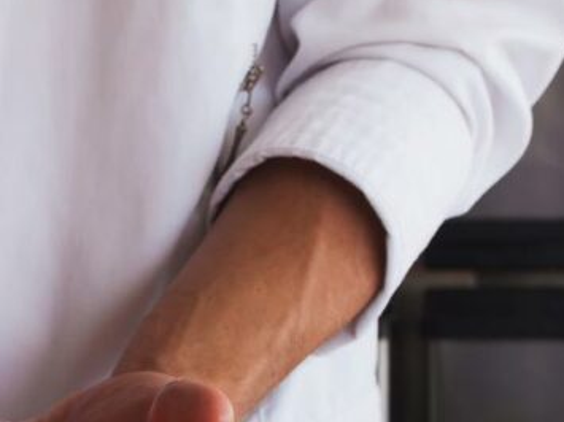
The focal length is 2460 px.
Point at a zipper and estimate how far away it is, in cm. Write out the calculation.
Position in the image: (243, 116)
Opposite edges: (215, 183), (258, 46)
Size in pixels = √((258 − 215)² + (183 − 46)²) = 144 px
Actual size ≈ 10.3 cm
Distance from the camera = focal length × actual size ÷ size in pixels = 2460 × 10.3 ÷ 144 = 176.0 cm
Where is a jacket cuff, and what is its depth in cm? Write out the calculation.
Position in the image: (374, 151)
Opposite edges: (291, 94), (453, 208)
Size in pixels = √((453 − 291)² + (208 − 94)²) = 198 px
Actual size ≈ 13.5 cm
Distance from the camera = focal length × actual size ÷ size in pixels = 2460 × 13.5 ÷ 198 = 167.7 cm
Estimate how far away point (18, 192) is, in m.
1.757
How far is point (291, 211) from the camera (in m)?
1.655
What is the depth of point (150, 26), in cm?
172.5
